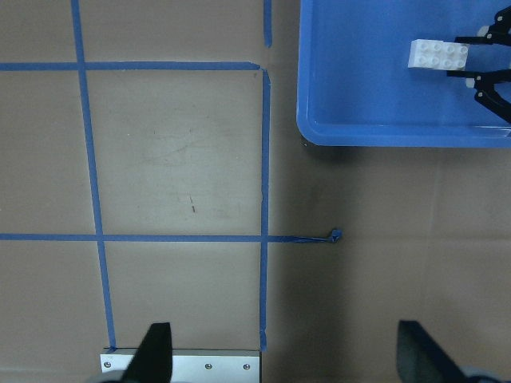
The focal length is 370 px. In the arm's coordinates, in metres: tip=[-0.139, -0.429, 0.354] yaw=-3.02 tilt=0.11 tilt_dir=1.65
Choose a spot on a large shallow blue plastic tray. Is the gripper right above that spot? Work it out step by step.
Large shallow blue plastic tray: pixel (361, 99)
Spot straight below the gripper: (269, 176)
Offset right in the picture ~ 0.121 m
Offset up in the picture ~ 0.101 m
Picture right, in the arm's axes = (cos(yaw), sin(yaw)) = (cos(-3.02), sin(-3.02)) = (-0.993, -0.121)
Picture up, in the arm's axes = (-sin(yaw), cos(yaw)) = (0.121, -0.993)
Move = offset right * picture right + offset up * picture up = 0.121 * (-0.993, -0.121) + 0.101 * (0.121, -0.993) = (-0.108, -0.115) m
Goal = tip + move = (-0.139, -0.429) + (-0.108, -0.115) = (-0.247, -0.544) m
Distance to move = sqrt((-0.108)**2 + (-0.115)**2) = 0.158 m
Lined up (within 0.02 m)? 0.158 >= 0.02, so no
